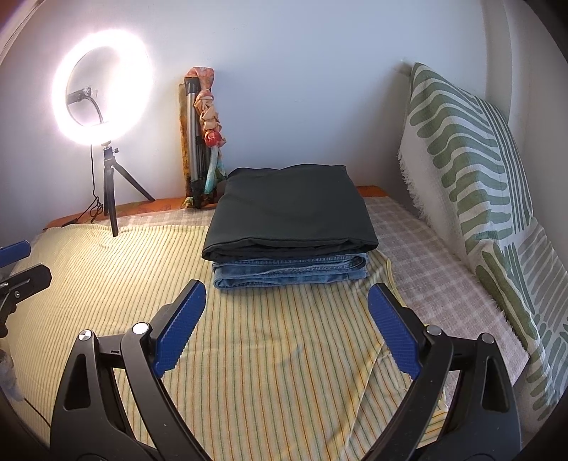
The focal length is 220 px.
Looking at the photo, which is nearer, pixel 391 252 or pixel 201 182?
pixel 391 252

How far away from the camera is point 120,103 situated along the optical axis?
0.347 meters

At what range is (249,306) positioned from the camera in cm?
27.3

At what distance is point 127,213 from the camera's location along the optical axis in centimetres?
45.7

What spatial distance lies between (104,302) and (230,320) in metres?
0.213

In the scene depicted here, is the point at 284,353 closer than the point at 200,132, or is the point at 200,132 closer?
the point at 284,353

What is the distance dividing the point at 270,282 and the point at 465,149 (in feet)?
1.673

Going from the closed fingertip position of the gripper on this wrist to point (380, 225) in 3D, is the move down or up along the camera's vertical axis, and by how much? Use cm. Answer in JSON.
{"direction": "up", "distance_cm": 3.3}

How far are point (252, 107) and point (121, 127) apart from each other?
30.9 centimetres

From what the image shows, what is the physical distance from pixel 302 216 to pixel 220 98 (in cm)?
33.5

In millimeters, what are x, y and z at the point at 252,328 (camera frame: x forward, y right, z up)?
(244, -38, -128)

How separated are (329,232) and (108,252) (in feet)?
1.355

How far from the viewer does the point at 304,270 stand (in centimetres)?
30.4

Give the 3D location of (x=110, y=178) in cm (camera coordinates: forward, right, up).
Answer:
(37.3, -39.1, 10.4)

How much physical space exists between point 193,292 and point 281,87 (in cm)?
48.9

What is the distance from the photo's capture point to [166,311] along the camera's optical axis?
77 mm

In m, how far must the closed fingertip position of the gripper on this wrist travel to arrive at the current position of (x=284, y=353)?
0.142

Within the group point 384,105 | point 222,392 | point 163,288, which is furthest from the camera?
point 384,105

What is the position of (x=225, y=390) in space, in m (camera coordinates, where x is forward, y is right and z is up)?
(0.176, -0.062, -0.175)

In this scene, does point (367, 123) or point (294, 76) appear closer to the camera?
point (294, 76)

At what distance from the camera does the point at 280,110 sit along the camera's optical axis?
46.9cm

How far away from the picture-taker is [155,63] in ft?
1.062

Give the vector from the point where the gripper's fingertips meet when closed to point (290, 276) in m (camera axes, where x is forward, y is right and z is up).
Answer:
(0.168, 0.008, -0.036)

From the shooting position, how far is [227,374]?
192mm

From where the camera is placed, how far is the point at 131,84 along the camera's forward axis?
332 mm

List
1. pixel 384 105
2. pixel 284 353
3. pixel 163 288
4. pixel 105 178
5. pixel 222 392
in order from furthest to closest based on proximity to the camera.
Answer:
pixel 384 105
pixel 105 178
pixel 163 288
pixel 284 353
pixel 222 392

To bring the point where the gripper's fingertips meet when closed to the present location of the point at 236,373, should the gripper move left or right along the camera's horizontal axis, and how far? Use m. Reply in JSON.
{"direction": "left", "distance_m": 0.053}
